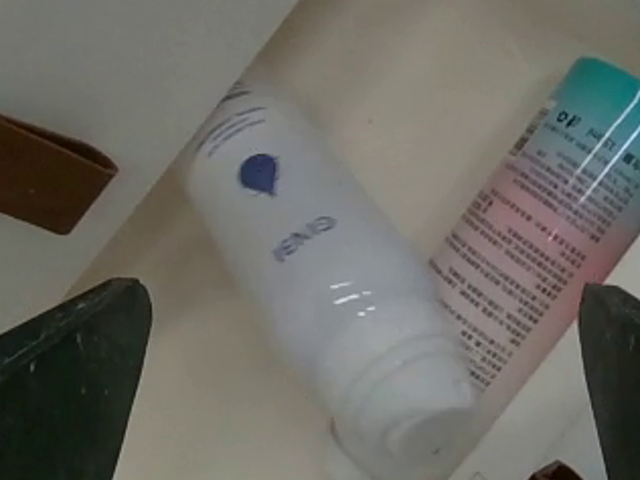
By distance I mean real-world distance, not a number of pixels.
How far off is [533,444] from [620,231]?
0.195 ft

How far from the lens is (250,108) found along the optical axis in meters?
0.217

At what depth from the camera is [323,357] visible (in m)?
0.189

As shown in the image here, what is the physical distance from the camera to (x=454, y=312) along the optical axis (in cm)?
21.2

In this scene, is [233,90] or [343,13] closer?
[233,90]

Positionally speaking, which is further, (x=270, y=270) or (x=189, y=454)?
(x=189, y=454)

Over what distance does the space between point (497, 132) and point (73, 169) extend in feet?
0.454

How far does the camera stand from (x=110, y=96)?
0.190 m

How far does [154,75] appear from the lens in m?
0.196

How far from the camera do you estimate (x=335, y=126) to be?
28.5 cm

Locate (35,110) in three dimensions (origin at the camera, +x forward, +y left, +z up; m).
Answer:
(0.178, 0.062, 0.028)

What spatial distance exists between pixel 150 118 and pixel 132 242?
0.113 metres

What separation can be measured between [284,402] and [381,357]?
11.1cm

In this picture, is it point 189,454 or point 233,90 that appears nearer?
point 233,90

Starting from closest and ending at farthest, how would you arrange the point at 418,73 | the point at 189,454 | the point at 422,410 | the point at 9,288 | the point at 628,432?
the point at 628,432
the point at 422,410
the point at 9,288
the point at 418,73
the point at 189,454

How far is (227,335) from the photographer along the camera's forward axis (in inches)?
11.63

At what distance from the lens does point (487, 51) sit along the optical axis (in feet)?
0.869

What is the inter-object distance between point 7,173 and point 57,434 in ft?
0.269

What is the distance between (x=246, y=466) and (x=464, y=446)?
116 millimetres

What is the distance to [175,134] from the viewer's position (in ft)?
0.706

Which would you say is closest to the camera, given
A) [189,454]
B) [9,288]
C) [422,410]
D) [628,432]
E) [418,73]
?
[628,432]

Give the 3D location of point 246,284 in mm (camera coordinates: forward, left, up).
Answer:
(204, 18, -11)

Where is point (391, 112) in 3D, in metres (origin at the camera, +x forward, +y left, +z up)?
(0.278, -0.026, 0.045)
